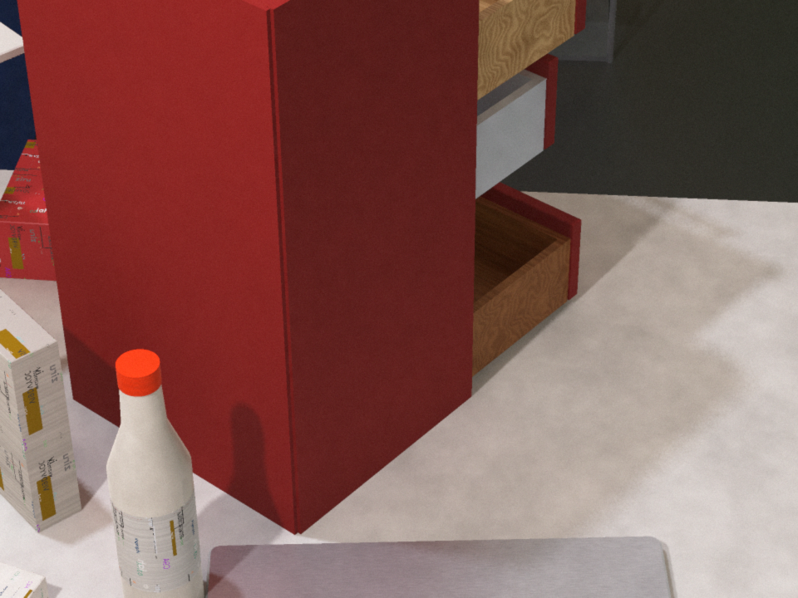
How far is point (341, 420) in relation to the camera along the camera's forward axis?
1561 millimetres

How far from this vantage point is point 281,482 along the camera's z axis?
1.557 m

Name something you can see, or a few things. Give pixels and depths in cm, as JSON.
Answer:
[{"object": "bottle", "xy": [152, 490], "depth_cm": 141.9}]

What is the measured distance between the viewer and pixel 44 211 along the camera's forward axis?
5.951 ft

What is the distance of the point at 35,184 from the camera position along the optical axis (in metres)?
1.847

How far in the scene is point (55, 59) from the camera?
148.0cm

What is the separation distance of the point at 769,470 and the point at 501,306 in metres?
0.259

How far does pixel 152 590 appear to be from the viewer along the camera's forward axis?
147.9cm

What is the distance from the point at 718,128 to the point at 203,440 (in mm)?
1730

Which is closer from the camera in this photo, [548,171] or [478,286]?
[478,286]

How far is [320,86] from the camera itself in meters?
1.368

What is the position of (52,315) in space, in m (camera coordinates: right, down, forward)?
(-0.305, 0.014, 1.800)

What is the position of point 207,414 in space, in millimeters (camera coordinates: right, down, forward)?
(-148, 90, 1580)

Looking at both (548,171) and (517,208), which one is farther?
(548,171)

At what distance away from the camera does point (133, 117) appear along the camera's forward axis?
1.451 meters

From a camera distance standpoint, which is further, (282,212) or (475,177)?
(475,177)

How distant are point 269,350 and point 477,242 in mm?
395

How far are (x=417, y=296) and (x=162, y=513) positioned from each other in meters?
0.275
